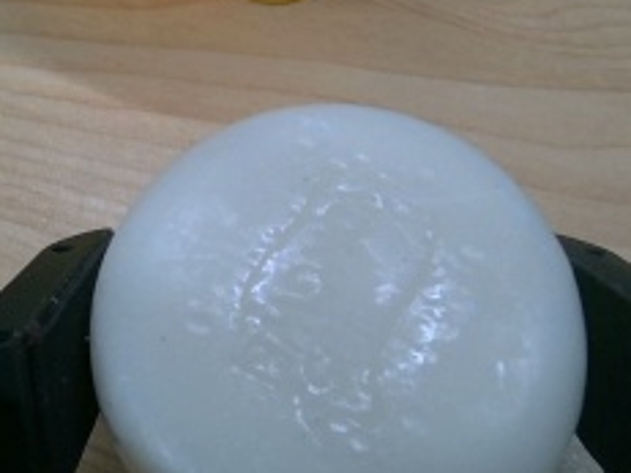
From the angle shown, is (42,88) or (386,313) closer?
(386,313)

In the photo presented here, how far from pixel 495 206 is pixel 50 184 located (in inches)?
3.49

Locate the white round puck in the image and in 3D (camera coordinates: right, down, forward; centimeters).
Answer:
[342, 343], at (0.3, 1.2, 6.8)

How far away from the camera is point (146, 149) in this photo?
126 mm

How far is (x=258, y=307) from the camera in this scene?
7.0cm

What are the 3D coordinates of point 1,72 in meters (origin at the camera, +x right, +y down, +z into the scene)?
(-0.073, -0.038, 0.132)

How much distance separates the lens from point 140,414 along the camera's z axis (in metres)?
0.065

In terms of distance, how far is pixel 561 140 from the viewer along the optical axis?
0.135 m

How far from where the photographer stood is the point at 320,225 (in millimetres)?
75

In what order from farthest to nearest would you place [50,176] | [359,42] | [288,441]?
[359,42]
[50,176]
[288,441]

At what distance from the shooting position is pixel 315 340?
0.068m

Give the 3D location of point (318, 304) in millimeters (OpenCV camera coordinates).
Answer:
(0, 8, 70)

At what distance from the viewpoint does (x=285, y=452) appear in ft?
0.206

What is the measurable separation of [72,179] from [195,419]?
75 millimetres

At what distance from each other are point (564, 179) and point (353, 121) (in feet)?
0.219

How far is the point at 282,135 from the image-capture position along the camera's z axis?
0.266ft

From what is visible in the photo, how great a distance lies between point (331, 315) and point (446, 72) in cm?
9.1

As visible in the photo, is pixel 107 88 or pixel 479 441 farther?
pixel 107 88
